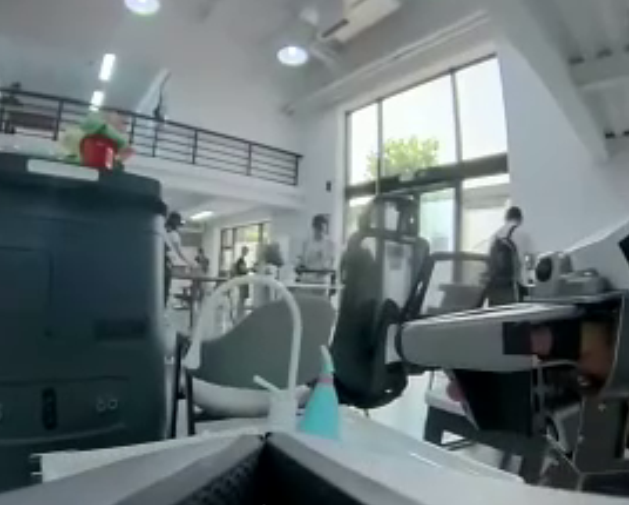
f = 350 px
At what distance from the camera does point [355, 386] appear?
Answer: About 4.6 feet
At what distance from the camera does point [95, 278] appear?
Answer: About 2.1 feet
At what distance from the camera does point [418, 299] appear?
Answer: About 5.5 feet
